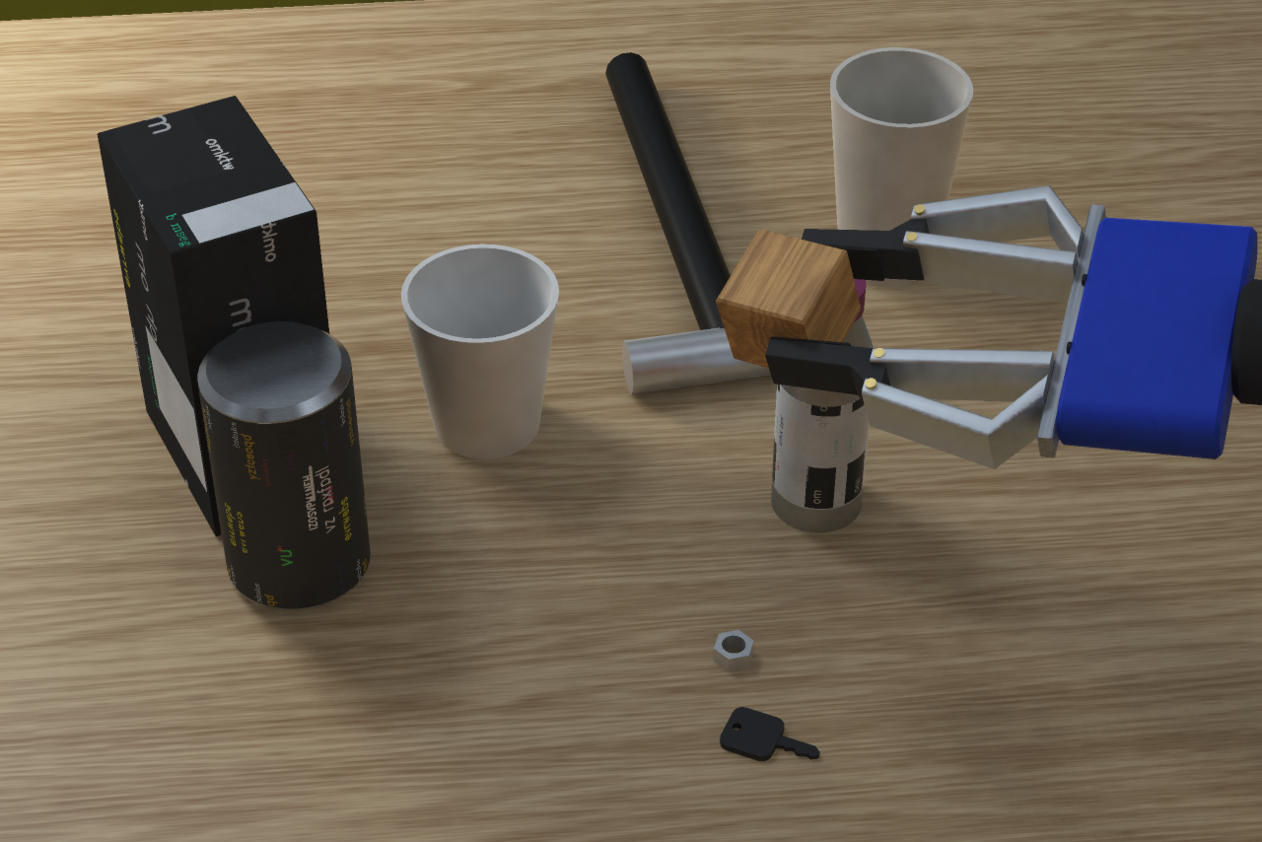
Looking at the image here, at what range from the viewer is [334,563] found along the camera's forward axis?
1077mm

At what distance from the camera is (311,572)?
42.24 inches

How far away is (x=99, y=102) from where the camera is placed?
1397 mm

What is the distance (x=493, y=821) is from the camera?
1001 millimetres

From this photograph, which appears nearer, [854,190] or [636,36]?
[854,190]

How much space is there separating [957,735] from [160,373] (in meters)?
0.404

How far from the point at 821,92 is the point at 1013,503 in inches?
14.00

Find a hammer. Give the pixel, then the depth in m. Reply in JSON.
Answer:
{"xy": [684, 243], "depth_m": 1.259}

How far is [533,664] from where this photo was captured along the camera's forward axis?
1.068 meters

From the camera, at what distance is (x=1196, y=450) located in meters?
0.899

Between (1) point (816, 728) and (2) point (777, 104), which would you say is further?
(2) point (777, 104)

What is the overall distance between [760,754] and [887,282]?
334 mm

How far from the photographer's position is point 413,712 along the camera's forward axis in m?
1.046

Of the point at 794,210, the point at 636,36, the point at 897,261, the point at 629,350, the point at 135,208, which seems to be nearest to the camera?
the point at 897,261

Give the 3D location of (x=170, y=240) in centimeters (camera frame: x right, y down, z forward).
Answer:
(-19.6, -7.7, 102.2)

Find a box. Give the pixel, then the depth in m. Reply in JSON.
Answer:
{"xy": [205, 257], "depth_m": 1.025}

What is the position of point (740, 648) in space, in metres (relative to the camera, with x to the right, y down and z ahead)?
(0.049, 0.101, 1.072)

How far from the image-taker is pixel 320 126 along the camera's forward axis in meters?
1.379

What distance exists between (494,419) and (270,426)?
0.524 ft
